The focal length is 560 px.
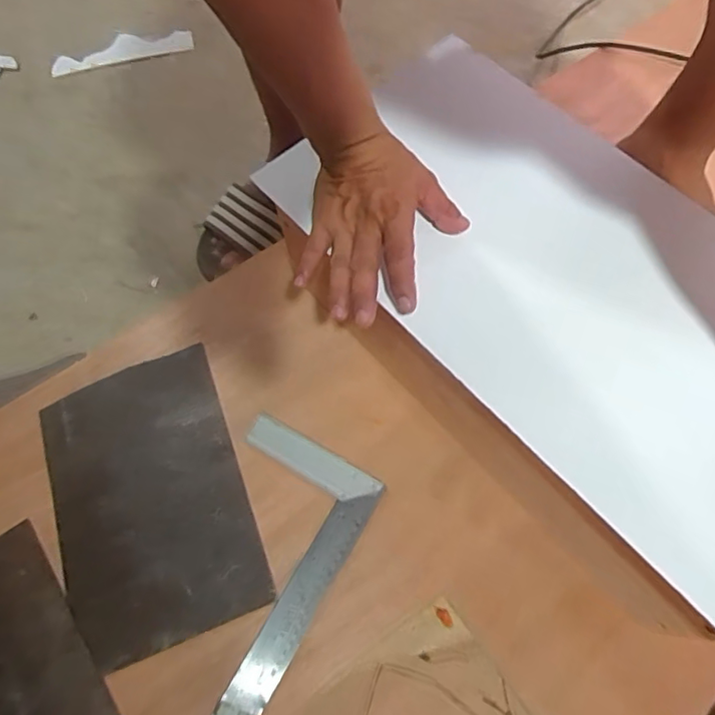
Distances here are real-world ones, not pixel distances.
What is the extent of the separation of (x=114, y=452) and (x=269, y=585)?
8.89 inches

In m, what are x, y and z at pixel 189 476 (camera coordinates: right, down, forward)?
(-0.179, 0.127, 0.603)

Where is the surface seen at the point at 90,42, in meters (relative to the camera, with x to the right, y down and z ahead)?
(-0.504, -0.594, 1.064)

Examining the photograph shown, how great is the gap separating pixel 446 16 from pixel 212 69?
1.379ft

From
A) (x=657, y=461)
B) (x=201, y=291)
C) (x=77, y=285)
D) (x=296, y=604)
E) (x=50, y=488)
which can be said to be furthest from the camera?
(x=77, y=285)

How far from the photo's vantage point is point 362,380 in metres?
0.647

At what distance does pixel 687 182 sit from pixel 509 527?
0.410 meters

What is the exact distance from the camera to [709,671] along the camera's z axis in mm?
506

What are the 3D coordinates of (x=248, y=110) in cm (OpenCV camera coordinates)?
(-18.1, -41.1, 93.8)

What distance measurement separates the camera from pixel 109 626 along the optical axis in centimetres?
55.2

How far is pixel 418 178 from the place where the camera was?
47.8 centimetres

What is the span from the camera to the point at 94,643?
54.6 cm

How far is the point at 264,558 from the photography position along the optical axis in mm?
569

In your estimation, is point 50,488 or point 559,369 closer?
point 559,369

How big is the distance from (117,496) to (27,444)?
137mm

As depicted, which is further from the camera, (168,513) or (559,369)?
(168,513)

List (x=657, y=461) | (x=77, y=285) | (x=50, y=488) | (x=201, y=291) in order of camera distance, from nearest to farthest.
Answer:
(x=657, y=461) < (x=50, y=488) < (x=201, y=291) < (x=77, y=285)

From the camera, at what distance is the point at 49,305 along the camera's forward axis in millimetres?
807

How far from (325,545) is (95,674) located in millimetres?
249

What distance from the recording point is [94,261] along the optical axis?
0.835 metres

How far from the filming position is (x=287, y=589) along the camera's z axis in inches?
21.84

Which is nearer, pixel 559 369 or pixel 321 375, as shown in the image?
pixel 559 369

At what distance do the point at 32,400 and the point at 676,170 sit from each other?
0.759 meters
